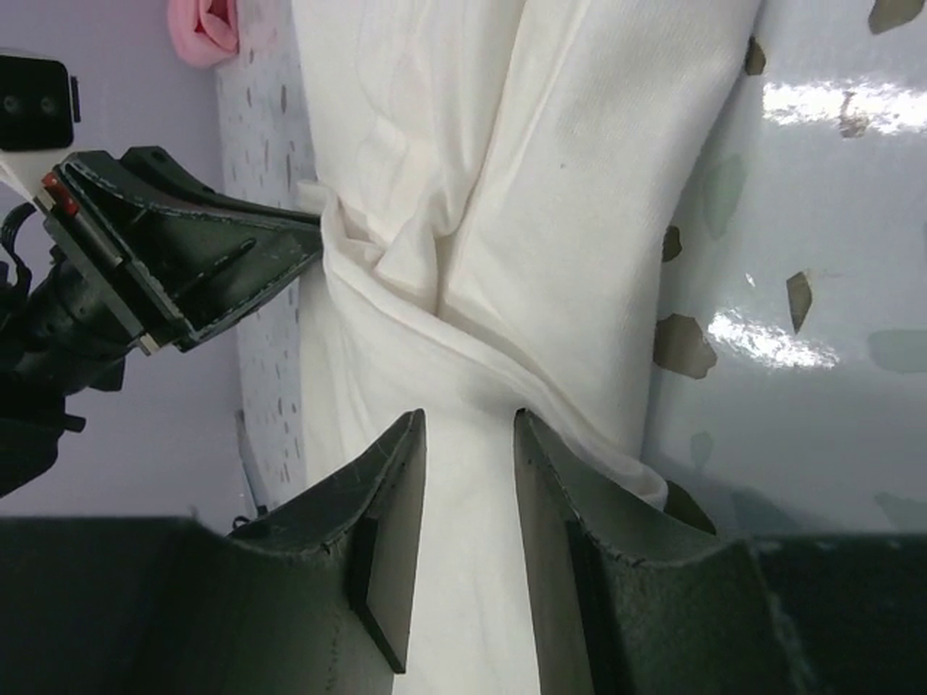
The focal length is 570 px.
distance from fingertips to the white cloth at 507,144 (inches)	2.8
